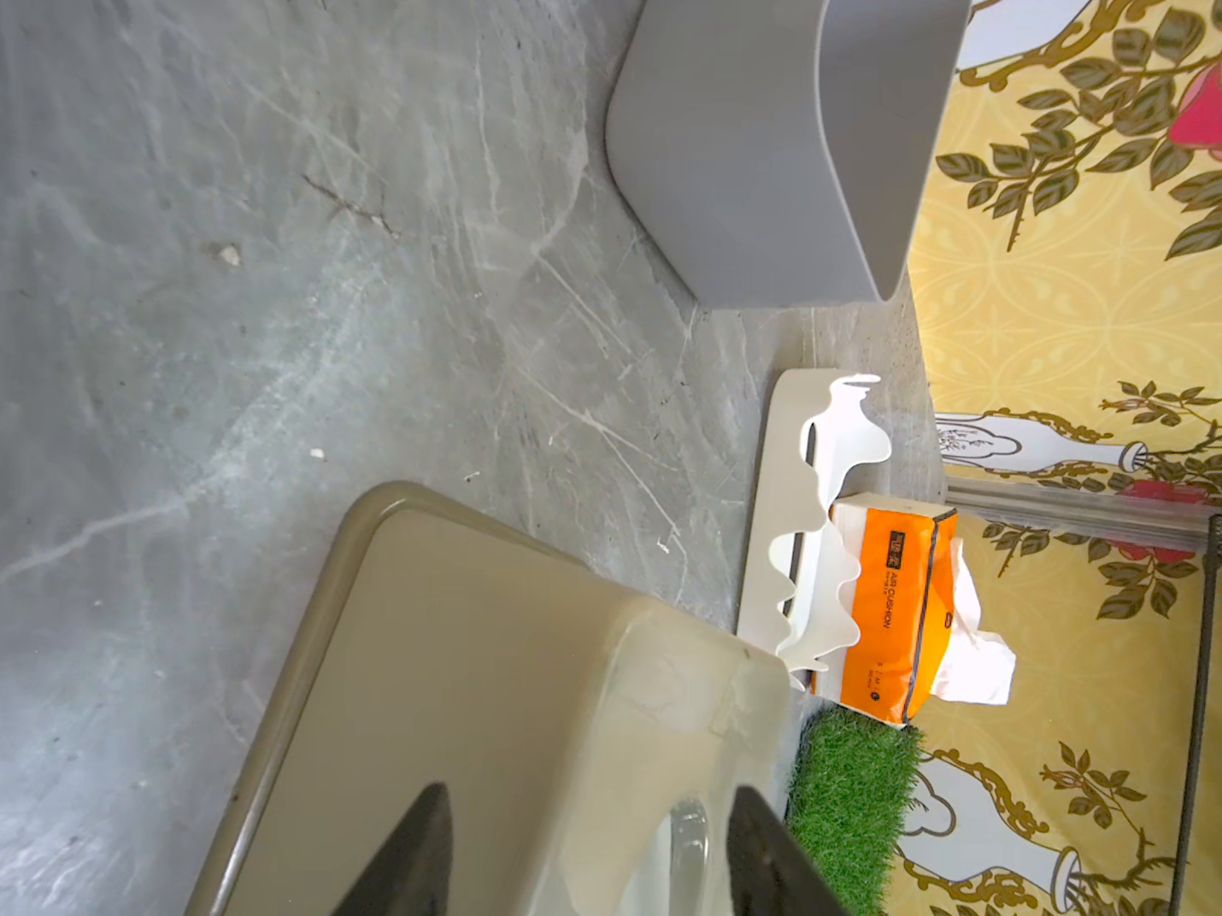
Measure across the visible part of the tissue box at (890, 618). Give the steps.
True span ≈ 16.4 cm
Opposite edges: (888, 723), (894, 498)
Span in the image = √((894 - 888)² + (723 - 498)²) = 225 px
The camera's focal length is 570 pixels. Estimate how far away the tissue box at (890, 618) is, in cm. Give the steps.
Depth = focal length × true span / span in the image = 570 × 16.4 / 225 = 41.5 cm
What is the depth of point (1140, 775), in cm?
65.5
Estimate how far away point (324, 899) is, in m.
0.140
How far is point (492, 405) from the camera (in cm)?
20.5
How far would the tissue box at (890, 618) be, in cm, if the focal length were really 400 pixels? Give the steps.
Depth = focal length × true span / span in the image = 400 × 16.4 / 225 = 29.2 cm
